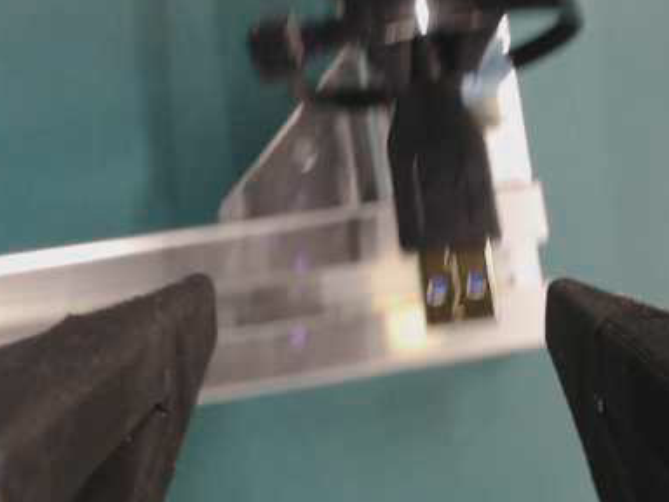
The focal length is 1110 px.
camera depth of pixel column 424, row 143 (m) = 0.17
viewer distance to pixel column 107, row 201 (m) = 0.23
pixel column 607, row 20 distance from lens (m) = 0.24
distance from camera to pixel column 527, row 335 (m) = 0.20
